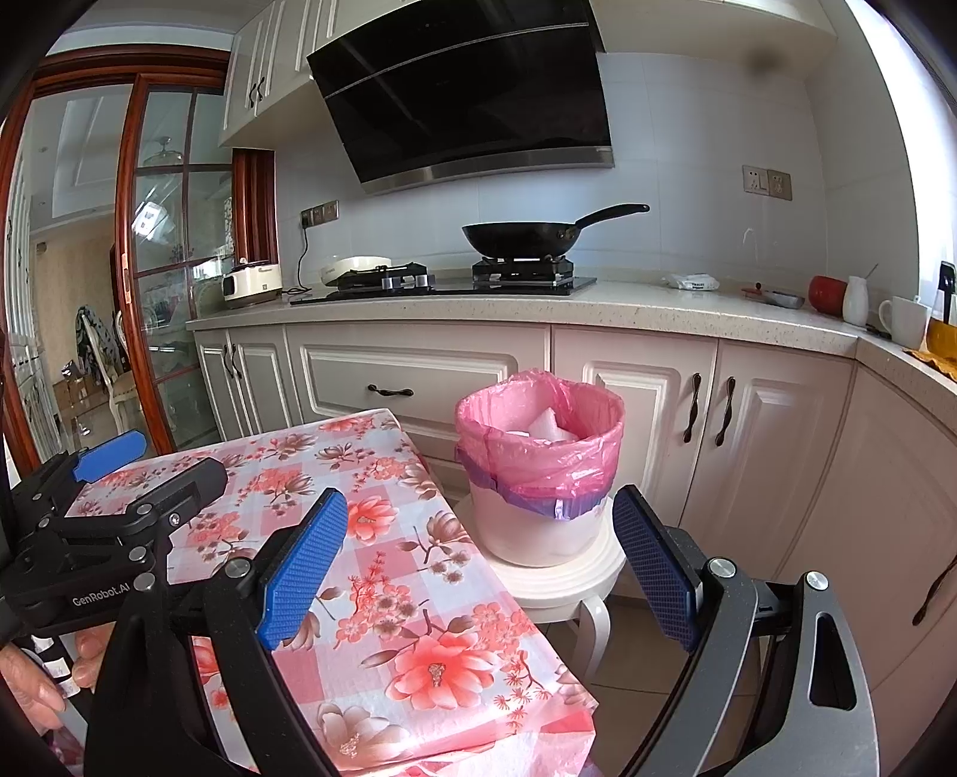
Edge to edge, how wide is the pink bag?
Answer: 0.218 m.
